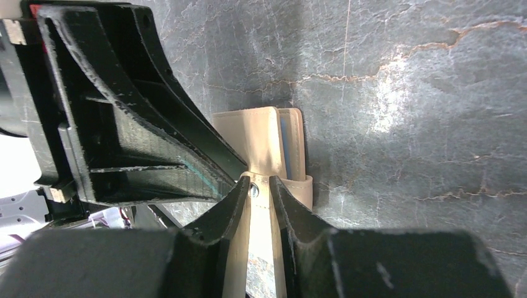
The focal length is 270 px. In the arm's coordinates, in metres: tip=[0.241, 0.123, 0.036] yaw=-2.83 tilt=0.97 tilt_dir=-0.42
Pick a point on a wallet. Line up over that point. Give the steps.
Wallet: pixel (262, 130)
Spot straight below the gripper: (287, 170)
Gap right in the picture: about -0.012 m
Gap up in the picture: about 0.025 m
Picture right, in the arm's axes = (cos(yaw), sin(yaw)) = (cos(-2.83), sin(-2.83)) = (-0.952, -0.307)
Picture up, in the arm's axes = (-sin(yaw), cos(yaw)) = (0.307, -0.952)
Move = gap right * picture right + gap up * picture up = -0.012 * (-0.952, -0.307) + 0.025 * (0.307, -0.952) = (0.019, -0.020) m
Target = tip + move = (0.241, 0.123) + (0.019, -0.020) = (0.260, 0.103) m
Distance to move = sqrt(0.019^2 + (-0.020)^2) = 0.028 m
Lined up to begin with (within 0.02 m)? 0.028 >= 0.02, so no
